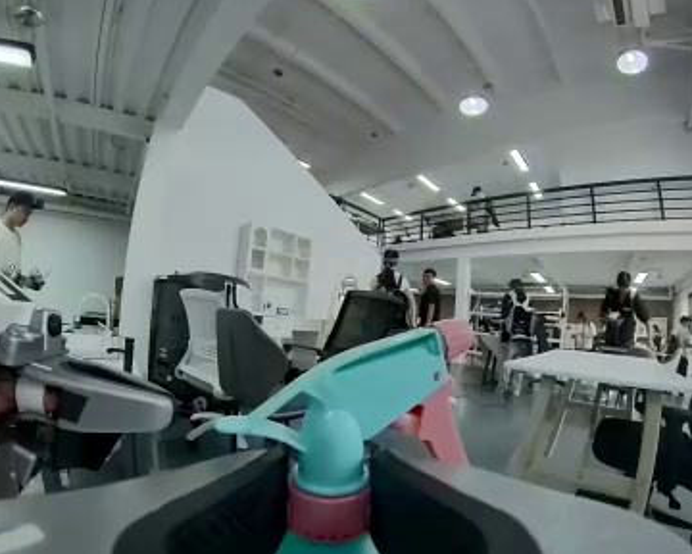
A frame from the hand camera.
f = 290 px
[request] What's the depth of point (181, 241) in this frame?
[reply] 2.9 m
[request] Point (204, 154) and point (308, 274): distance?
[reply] 2.0 m
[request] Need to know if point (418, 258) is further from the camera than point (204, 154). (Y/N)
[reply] Y
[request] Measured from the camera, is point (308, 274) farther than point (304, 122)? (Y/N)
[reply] N
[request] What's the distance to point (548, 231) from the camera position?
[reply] 4.5 m
